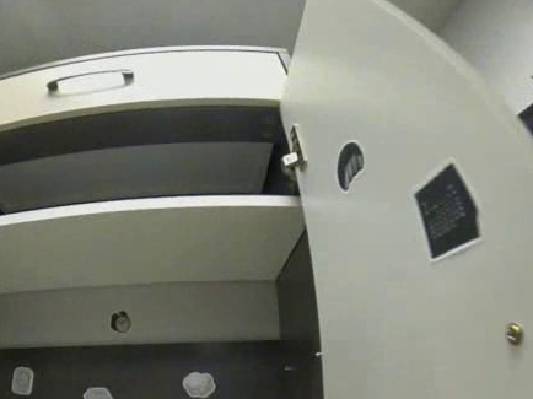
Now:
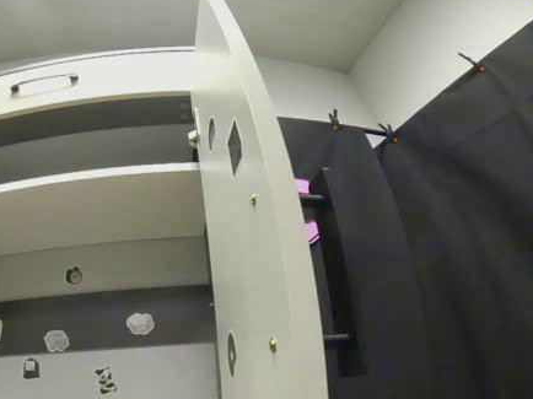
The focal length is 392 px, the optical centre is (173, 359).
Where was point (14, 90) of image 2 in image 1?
[52, 87]
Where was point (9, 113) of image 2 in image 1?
[46, 116]
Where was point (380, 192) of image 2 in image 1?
hidden
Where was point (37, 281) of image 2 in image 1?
[77, 326]
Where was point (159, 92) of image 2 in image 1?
[232, 99]
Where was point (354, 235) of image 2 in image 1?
hidden
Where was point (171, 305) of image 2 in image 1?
[235, 363]
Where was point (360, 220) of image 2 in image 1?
hidden
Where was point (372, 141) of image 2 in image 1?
hidden
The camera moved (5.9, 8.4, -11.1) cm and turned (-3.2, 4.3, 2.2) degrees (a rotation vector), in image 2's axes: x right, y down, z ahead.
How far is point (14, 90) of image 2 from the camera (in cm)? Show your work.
In image 1: (52, 87)
Lens distortion: too large to triangulate
Depth ~ 45.9 cm
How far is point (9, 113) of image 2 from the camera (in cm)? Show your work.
In image 1: (46, 116)
Lens distortion: too large to triangulate
Depth ~ 45.8 cm
